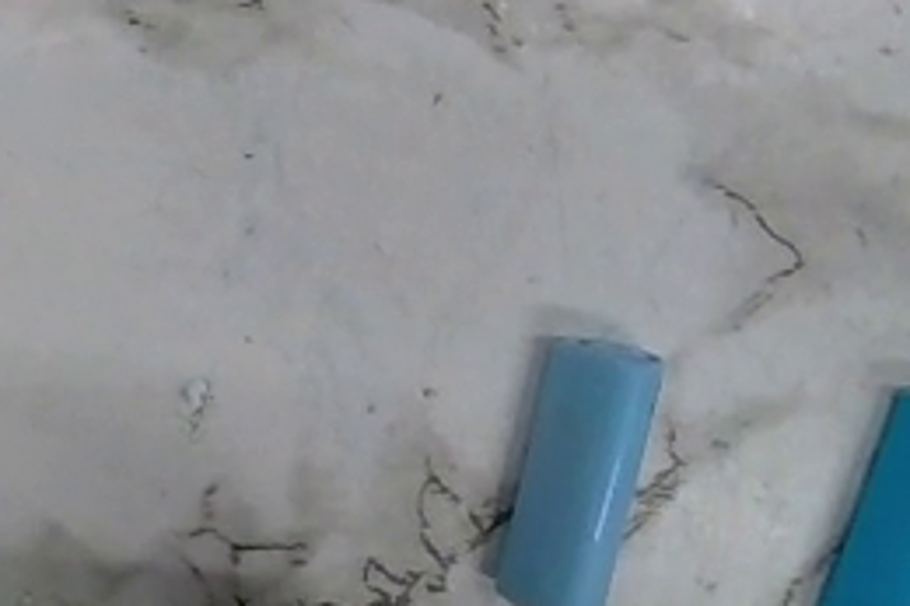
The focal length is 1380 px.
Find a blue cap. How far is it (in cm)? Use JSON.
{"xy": [603, 387], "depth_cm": 14.6}
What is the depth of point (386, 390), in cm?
15.1
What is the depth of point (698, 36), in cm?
14.4
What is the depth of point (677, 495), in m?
0.160
